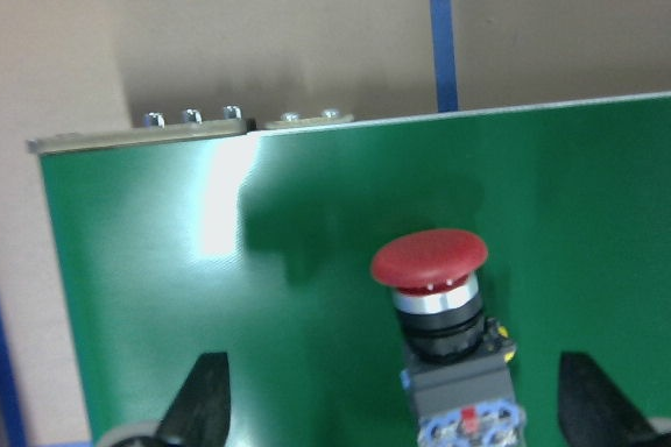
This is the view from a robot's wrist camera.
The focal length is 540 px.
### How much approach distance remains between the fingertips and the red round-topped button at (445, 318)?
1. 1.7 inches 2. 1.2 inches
2

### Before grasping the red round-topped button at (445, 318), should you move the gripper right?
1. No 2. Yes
2

